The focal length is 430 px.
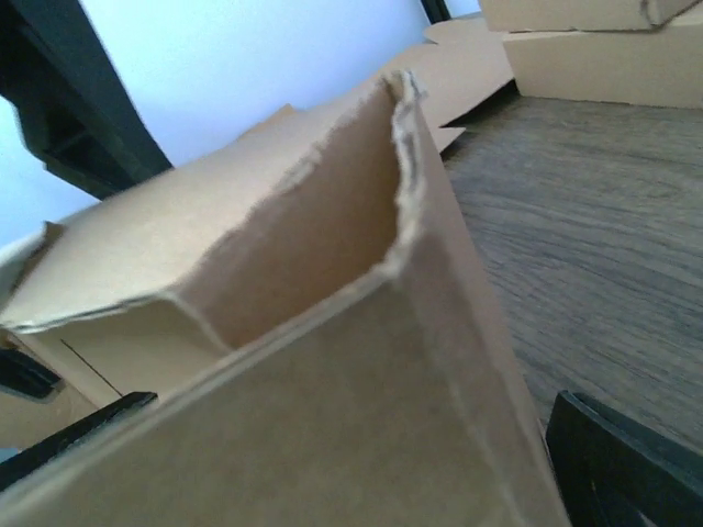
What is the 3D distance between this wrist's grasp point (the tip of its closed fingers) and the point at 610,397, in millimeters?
157

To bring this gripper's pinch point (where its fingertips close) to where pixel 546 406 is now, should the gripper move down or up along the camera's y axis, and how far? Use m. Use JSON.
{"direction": "down", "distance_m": 0.036}

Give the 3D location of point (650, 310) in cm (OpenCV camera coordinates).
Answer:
(15.1, 2.3, 21.2)

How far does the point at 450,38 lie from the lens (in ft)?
2.21

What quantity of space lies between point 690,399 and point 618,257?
90 mm

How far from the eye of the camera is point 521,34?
1.243 feet

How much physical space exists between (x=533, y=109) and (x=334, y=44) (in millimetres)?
472

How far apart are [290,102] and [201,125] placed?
0.16 meters

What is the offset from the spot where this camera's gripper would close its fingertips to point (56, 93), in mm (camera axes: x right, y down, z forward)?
(-90, -86, 33)

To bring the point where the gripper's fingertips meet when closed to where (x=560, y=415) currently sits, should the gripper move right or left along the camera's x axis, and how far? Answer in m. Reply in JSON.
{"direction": "right", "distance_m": 0.042}

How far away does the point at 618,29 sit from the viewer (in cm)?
29.1

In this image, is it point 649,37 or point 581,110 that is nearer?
point 649,37

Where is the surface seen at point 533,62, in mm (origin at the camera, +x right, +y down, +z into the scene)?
(167, -183, 385)

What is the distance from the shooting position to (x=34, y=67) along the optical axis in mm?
121

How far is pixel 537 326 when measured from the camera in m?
0.24

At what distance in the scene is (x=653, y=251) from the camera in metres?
0.23

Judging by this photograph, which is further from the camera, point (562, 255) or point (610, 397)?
point (562, 255)

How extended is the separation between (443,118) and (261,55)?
38.6 centimetres

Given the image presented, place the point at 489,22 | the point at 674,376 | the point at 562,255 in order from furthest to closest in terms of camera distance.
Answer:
1. the point at 489,22
2. the point at 562,255
3. the point at 674,376

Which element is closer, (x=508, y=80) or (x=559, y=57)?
(x=559, y=57)

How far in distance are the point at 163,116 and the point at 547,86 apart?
564mm

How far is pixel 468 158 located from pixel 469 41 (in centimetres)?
31.2

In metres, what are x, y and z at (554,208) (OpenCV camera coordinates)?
(0.143, -0.039, 0.298)

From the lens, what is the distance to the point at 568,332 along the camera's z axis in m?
0.23

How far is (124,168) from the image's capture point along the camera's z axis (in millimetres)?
135

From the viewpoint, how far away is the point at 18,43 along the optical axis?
0.377 feet

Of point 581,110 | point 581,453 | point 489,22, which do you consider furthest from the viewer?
point 489,22
